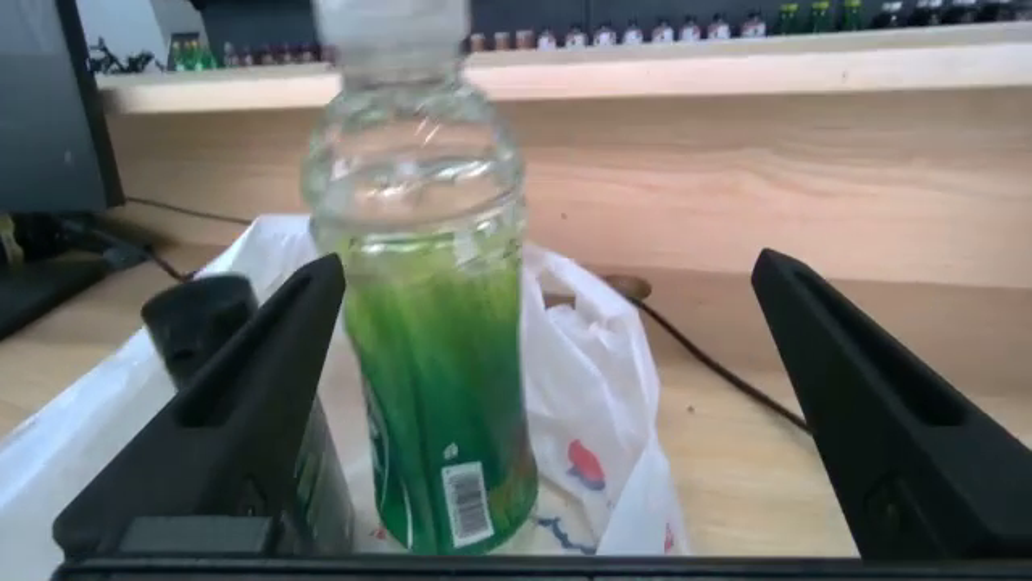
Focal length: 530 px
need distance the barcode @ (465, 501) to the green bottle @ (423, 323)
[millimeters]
80mm
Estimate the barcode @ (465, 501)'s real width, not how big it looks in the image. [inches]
0.6in
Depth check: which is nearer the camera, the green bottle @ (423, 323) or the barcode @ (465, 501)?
The green bottle
